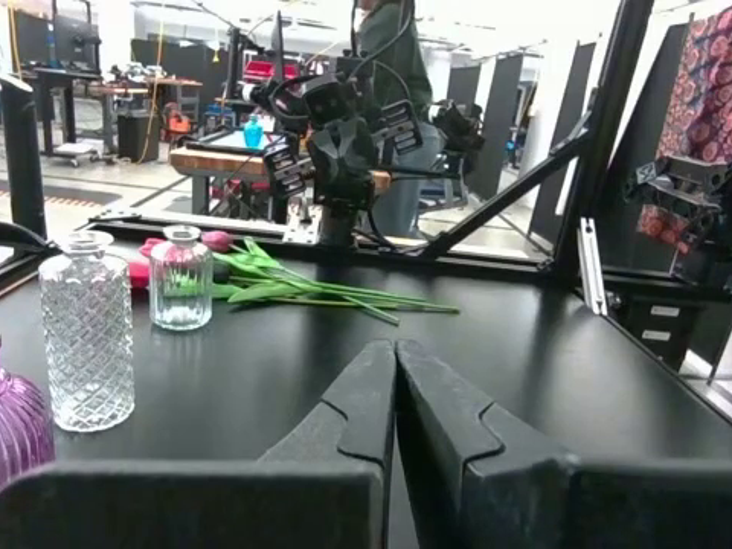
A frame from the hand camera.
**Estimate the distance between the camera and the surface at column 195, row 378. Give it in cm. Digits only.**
41.1

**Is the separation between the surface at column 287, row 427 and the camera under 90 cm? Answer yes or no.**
yes

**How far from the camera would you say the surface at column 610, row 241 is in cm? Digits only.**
337.2

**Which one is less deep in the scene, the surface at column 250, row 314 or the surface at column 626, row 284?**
surface at column 250, row 314

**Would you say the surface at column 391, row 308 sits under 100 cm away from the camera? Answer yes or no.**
yes

